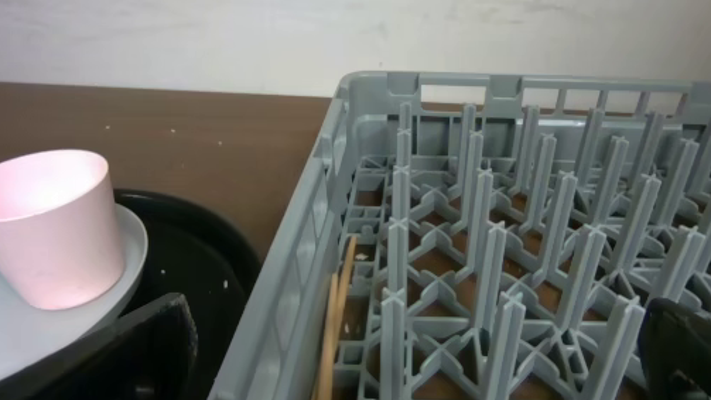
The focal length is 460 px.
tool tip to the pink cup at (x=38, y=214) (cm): 25.8
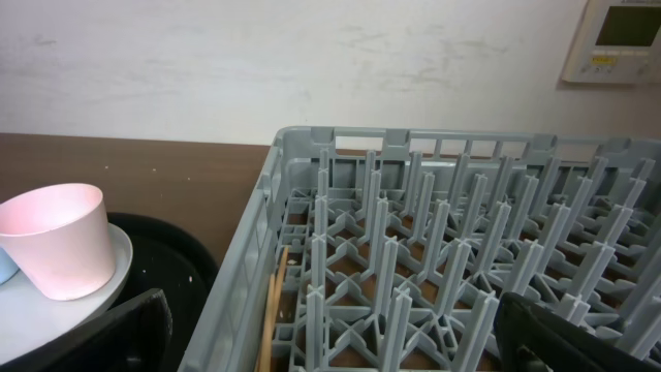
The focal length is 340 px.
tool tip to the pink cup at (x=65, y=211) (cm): 31.8
